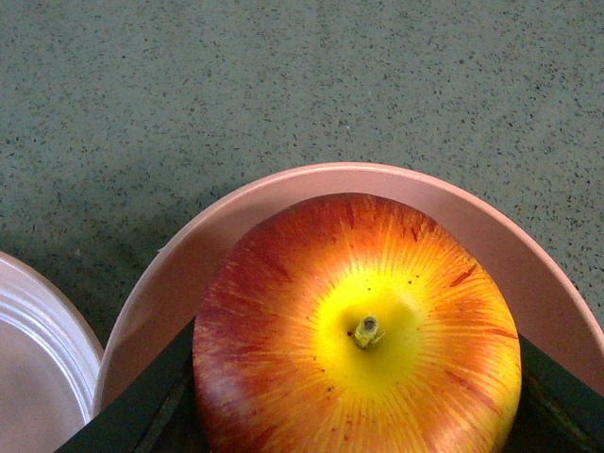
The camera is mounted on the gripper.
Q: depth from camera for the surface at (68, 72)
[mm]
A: 213 millimeters
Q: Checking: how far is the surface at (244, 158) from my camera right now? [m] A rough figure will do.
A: 0.19 meters
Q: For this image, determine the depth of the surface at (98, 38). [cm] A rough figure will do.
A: 23 centimeters
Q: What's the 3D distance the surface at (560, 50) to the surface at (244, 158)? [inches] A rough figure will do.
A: 8 inches
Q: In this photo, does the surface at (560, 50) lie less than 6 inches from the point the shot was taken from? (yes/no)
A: no
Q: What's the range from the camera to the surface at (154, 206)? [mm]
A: 178 millimeters
